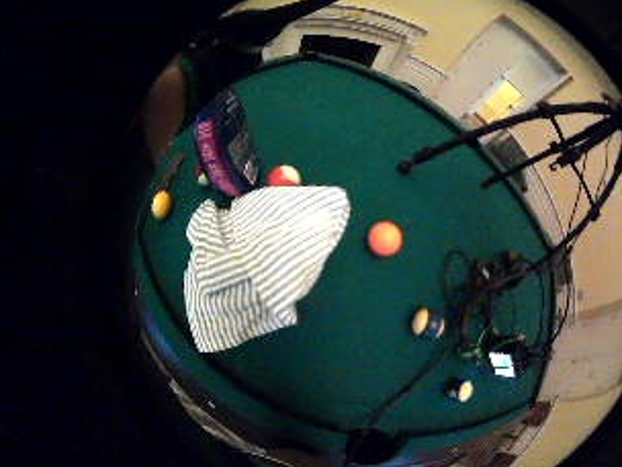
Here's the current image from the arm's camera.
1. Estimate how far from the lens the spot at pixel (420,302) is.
Roughly 235 millimeters.
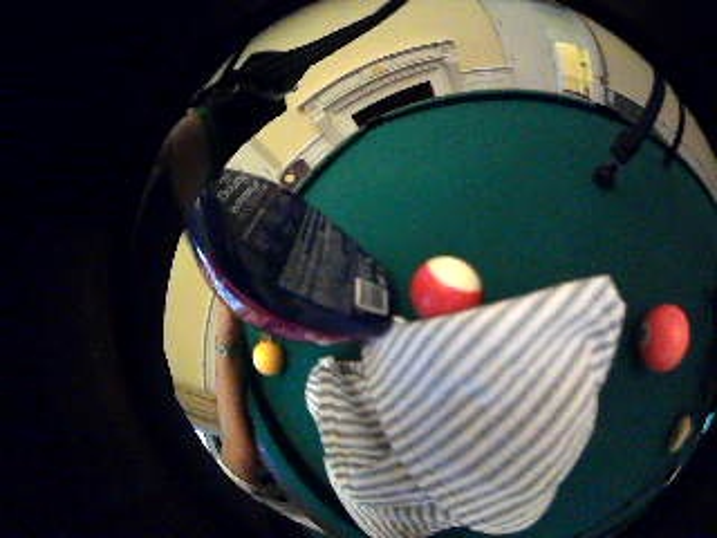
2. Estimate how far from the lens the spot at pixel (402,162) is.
Roughly 358 millimeters.
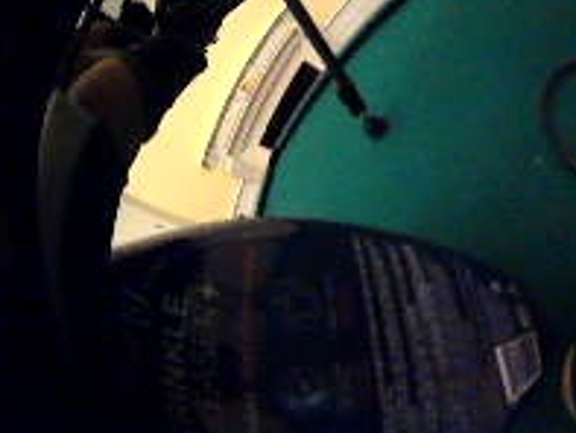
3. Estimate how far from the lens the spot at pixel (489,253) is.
Roughly 115 millimeters.
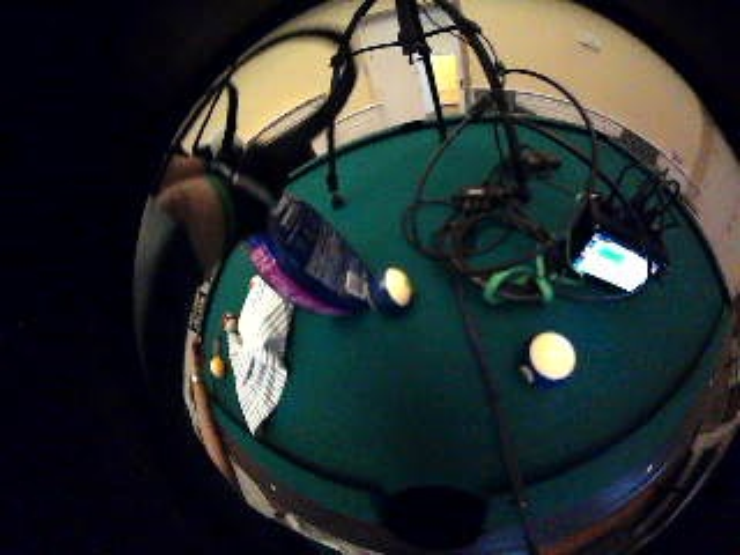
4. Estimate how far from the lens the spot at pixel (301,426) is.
Roughly 190 millimeters.
